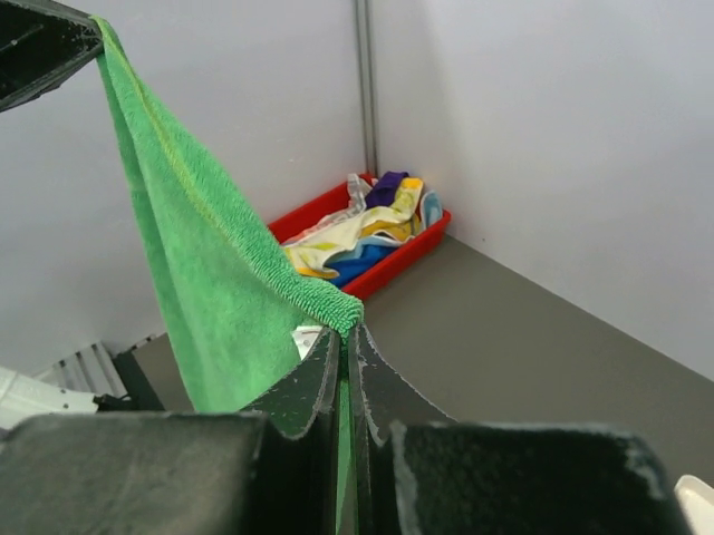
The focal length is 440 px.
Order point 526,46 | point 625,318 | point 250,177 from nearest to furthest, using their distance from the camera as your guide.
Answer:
point 526,46, point 625,318, point 250,177

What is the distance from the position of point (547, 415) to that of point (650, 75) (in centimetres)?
50.7

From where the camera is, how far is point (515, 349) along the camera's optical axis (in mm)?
782

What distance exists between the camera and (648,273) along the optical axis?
70.3 cm

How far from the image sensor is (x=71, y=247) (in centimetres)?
76.3

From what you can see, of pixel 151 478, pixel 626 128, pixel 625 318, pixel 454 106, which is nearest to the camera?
pixel 151 478

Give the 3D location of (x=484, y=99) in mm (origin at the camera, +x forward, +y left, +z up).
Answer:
(785, -231, 310)

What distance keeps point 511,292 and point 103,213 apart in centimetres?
78.6

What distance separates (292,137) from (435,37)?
1.150 ft

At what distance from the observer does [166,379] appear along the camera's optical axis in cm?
80.2

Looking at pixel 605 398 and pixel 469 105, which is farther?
pixel 469 105

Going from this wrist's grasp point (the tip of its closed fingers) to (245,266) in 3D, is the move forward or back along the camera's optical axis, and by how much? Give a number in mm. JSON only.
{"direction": "forward", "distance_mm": 20}

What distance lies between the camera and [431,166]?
976 millimetres

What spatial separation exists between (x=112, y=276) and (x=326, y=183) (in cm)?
51.6

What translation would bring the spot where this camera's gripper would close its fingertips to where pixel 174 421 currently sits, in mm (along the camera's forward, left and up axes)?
(-116, 10, 9)

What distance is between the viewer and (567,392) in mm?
709

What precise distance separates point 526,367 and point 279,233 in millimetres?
599

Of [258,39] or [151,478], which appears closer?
[151,478]

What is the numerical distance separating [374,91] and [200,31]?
408mm

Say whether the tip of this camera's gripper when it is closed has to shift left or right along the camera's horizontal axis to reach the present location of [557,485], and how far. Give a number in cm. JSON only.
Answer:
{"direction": "right", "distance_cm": 1.8}

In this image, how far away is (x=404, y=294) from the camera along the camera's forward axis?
0.903m

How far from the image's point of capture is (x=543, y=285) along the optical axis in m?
0.886

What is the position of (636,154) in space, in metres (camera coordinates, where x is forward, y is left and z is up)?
(0.631, -0.408, 0.171)

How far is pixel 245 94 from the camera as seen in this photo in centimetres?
83.0

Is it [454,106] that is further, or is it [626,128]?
[454,106]

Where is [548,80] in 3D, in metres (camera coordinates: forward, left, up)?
(0.679, -0.300, 0.299)

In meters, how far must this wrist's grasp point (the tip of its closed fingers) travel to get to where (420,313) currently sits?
0.728
